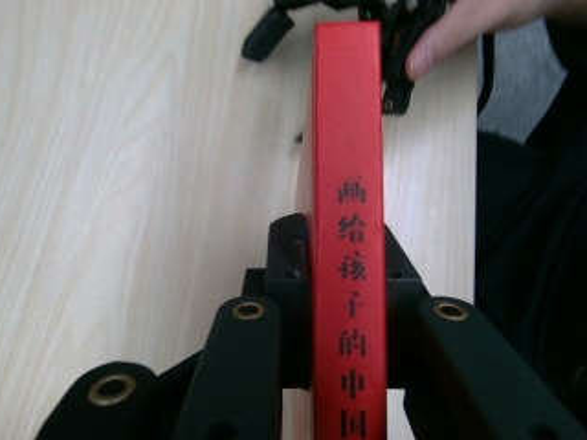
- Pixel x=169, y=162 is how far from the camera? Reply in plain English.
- It's 282 millimetres away.
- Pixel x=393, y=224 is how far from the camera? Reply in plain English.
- It's 273 millimetres away.
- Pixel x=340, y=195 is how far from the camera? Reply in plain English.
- It's 69 millimetres away.
